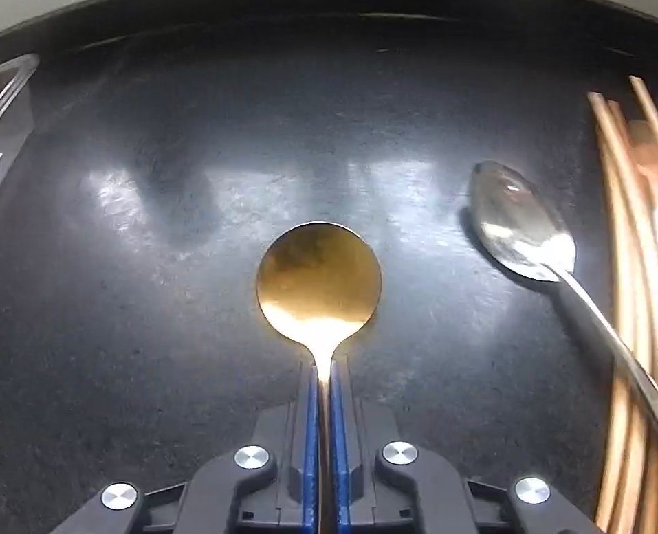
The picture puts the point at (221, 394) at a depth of 0.13 m.
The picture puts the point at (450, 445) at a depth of 0.12 m.
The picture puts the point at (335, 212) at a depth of 0.17 m.
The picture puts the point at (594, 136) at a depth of 0.20 m.
